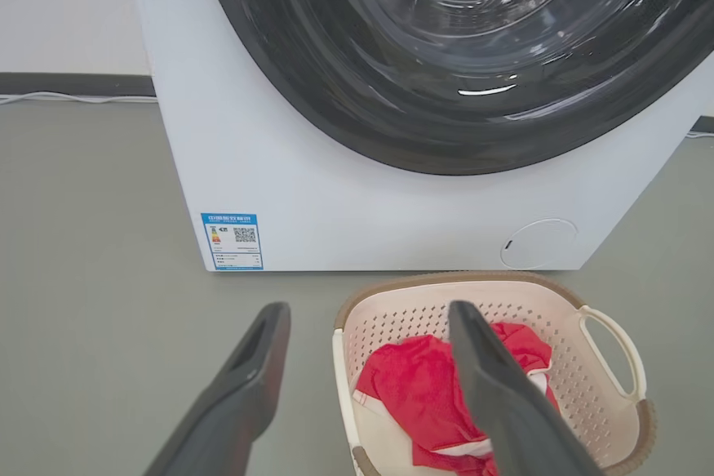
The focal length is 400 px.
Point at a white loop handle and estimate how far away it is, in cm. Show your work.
Pixel: (636, 395)
Endpoints: (586, 305), (645, 396)
Size in the image = √((645 − 586)² + (396 − 305)²) = 108 px
Physical size ≈ 10.8 cm
Depth = focal length × physical size / size in the image = 400 × 10.8 / 108 = 40.0 cm
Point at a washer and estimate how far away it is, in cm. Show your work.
Pixel: (429, 120)
Endpoints: (164, 121), (694, 121)
Size in the image = 694 − 164 = 530 px
Physical size ≈ 60.1 cm
Depth = focal length × physical size / size in the image = 400 × 60.1 / 530 = 45.4 cm
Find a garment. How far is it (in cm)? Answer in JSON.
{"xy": [407, 387], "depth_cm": 50.8}
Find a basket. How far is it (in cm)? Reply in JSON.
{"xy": [396, 312], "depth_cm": 50.1}
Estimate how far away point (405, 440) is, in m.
0.484
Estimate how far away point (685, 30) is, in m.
0.357
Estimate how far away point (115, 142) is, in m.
0.816
